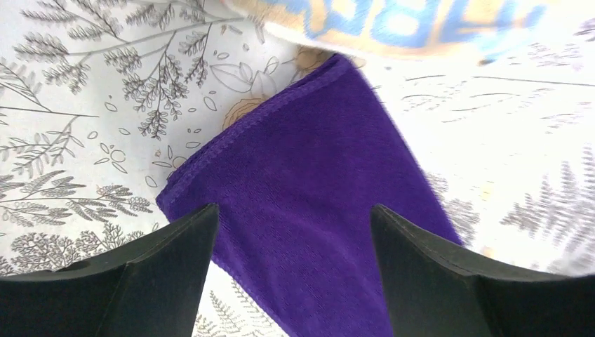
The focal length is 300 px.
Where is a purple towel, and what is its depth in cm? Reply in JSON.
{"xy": [311, 161], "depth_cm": 19.8}
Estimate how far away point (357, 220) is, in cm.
21.6
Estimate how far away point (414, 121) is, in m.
0.20
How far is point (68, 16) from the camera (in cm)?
15.8
